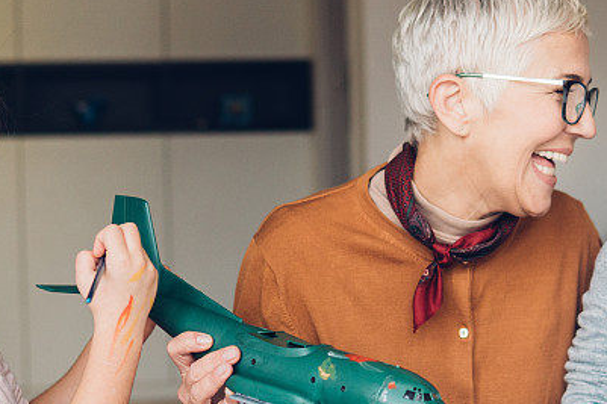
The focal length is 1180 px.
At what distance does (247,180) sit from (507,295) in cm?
442

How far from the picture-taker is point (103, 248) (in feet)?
4.59

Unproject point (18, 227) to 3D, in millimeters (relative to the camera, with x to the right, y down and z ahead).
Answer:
(-1424, 132, 6052)

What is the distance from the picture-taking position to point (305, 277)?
5.84 feet

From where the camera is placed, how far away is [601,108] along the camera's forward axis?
4564 millimetres

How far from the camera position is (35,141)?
19.9 feet

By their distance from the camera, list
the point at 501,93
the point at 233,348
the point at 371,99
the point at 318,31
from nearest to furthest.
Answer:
the point at 233,348, the point at 501,93, the point at 371,99, the point at 318,31

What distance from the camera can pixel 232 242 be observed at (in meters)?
6.14

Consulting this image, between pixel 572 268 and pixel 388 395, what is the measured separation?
665 millimetres

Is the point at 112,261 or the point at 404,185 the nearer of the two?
the point at 112,261

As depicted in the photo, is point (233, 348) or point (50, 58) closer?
point (233, 348)

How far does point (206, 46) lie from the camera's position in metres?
6.16

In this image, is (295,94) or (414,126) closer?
(414,126)

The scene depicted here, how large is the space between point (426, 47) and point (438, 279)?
1.10ft

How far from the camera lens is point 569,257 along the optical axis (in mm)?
1845

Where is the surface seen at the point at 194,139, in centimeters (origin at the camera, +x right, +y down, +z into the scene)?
(-55, -32, 612)

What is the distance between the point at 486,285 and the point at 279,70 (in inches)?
179

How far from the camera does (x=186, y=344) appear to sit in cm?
139

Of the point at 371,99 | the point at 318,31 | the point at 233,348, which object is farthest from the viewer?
the point at 318,31

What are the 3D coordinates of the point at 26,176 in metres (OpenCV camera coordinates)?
(-1.38, -0.13, 6.04)

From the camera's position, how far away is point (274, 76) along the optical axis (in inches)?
247

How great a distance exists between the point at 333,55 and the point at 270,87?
0.45m

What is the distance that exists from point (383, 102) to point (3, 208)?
2292 mm
